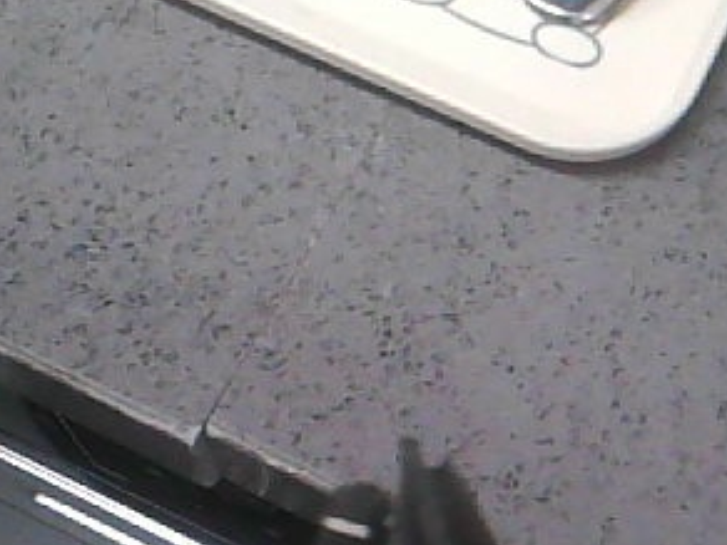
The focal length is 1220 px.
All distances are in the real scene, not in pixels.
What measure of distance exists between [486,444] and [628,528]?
0.125 ft

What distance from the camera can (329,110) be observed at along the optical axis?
340mm

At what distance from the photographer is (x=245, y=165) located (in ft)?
1.088

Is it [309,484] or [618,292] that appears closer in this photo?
[309,484]

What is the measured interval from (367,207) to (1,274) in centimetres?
9.6

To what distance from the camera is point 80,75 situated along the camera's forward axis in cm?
34.5

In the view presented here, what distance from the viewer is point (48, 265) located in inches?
12.53

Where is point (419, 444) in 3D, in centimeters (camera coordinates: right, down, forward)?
(1.3, 4.1, 29.5)

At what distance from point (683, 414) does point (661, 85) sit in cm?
9.5

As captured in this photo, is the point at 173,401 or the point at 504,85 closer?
the point at 173,401

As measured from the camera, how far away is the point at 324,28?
350 millimetres

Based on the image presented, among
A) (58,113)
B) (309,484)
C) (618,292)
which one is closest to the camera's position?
(309,484)

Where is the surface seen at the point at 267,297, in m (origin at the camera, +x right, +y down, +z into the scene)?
(-0.024, 0.006, 0.314)

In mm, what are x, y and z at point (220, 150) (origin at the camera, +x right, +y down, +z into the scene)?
(-39, -33, 334)

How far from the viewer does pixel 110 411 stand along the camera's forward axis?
1.005 ft

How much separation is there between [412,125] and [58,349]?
11.2cm

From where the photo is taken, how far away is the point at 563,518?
0.288 metres

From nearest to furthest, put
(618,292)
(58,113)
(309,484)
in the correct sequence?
(309,484)
(618,292)
(58,113)

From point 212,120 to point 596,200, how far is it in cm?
10.7

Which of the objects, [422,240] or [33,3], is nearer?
[422,240]

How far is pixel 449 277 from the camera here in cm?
31.6

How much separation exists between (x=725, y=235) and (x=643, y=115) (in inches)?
1.58

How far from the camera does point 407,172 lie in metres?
0.330
